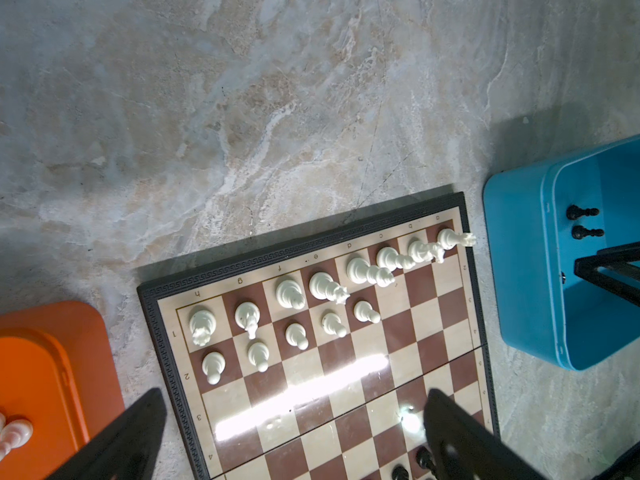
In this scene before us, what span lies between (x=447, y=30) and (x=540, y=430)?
0.437 metres

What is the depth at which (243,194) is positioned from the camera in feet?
0.687

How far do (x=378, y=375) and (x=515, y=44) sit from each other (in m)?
0.344

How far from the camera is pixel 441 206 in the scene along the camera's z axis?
0.869 feet

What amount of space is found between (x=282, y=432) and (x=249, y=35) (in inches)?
11.50

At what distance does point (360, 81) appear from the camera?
24.3 centimetres

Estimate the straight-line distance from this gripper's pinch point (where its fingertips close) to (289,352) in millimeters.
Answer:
124

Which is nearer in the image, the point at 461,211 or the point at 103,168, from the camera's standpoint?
the point at 103,168

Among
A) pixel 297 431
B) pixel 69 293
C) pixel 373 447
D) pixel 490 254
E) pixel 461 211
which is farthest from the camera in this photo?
pixel 490 254

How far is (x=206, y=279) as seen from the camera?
186 millimetres

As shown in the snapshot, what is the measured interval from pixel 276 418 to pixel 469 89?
1.106 ft

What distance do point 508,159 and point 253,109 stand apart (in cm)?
27.3

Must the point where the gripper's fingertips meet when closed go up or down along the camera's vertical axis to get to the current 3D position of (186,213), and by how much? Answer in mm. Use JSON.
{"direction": "up", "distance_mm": 72}

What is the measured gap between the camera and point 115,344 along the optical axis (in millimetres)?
179

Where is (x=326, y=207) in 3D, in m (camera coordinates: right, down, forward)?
(0.004, -0.026, 0.236)

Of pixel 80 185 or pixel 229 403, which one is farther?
pixel 229 403

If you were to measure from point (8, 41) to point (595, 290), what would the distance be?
60.3 centimetres

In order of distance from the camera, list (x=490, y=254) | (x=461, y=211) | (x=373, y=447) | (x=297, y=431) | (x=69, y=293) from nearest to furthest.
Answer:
(x=69, y=293) → (x=297, y=431) → (x=373, y=447) → (x=461, y=211) → (x=490, y=254)

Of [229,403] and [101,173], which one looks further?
[229,403]

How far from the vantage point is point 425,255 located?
237 millimetres

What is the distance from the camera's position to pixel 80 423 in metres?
0.130

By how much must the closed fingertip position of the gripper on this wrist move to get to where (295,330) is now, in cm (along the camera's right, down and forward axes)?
(-1.0, 1.2, 11.3)

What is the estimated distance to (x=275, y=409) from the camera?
209 millimetres

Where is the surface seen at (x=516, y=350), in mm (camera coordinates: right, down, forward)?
(223, 119, 331)

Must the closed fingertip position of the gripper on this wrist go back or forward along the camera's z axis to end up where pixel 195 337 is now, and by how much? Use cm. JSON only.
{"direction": "forward", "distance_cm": 6.7}

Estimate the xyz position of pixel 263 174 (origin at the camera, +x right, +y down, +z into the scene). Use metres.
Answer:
(-0.046, -0.049, 0.215)

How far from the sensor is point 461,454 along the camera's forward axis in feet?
0.253
